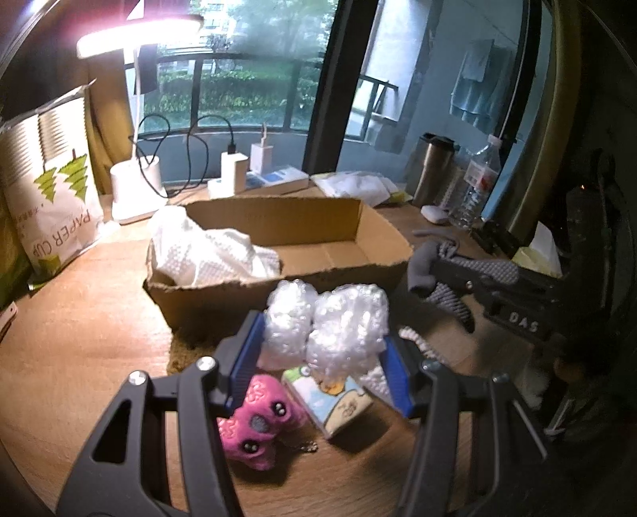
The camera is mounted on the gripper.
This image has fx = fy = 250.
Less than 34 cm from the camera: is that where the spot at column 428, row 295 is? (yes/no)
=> yes
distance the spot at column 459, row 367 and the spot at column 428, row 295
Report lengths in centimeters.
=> 12.3 cm
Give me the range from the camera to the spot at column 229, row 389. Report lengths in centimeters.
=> 6.9 cm
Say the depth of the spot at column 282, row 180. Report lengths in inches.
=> 17.2 in
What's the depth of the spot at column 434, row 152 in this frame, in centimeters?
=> 44.0 cm
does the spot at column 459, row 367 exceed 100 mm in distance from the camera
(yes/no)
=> yes
